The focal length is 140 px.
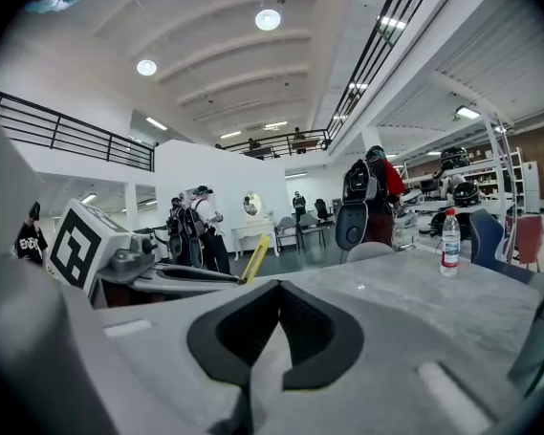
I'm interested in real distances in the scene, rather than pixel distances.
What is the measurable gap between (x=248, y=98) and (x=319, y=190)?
471.3 centimetres

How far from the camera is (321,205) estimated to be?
5.177 metres

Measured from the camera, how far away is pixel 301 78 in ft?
12.933

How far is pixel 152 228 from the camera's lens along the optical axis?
9.987 ft

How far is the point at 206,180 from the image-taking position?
11.398ft

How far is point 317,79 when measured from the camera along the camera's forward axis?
3400 millimetres

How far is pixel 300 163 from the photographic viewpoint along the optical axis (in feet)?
14.560

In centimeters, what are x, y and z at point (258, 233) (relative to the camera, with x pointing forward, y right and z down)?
(321.6, -30.1, 36.4)

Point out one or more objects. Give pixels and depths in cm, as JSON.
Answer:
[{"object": "knife", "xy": [255, 259], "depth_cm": 15.8}]

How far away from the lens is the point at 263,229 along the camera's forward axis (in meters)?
3.181

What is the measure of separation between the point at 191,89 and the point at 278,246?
6.245 metres

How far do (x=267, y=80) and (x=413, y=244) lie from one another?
21.354 ft

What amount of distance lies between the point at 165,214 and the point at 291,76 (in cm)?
622.6

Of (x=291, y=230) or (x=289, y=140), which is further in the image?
(x=289, y=140)

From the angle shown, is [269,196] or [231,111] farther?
[231,111]

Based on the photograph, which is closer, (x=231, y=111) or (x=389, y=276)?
(x=389, y=276)

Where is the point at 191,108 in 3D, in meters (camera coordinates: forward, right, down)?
(4.697, -3.419, -4.460)

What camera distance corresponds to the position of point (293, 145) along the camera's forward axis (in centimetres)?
469.8
